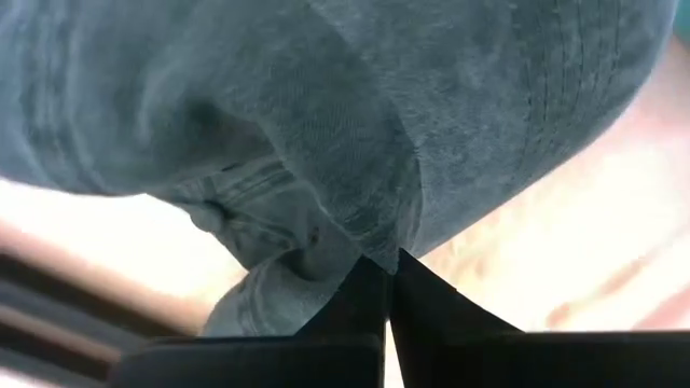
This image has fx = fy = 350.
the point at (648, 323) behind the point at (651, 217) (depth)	0.044 m.
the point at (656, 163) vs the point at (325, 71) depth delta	0.098 m.
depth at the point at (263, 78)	0.104 m.
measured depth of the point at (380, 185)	0.105 m.
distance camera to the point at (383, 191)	0.105 m.
